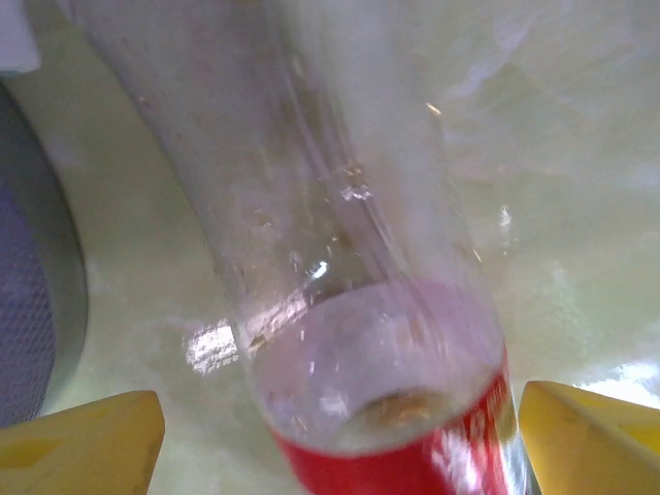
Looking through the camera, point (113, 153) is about 11.8 centimetres away.
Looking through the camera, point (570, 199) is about 11.4 centimetres away.
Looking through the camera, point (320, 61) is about 10.4 centimetres away.
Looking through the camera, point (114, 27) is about 10.4 centimetres away.
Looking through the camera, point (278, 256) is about 12.2 centimetres away.
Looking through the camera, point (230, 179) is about 11.8 centimetres away.
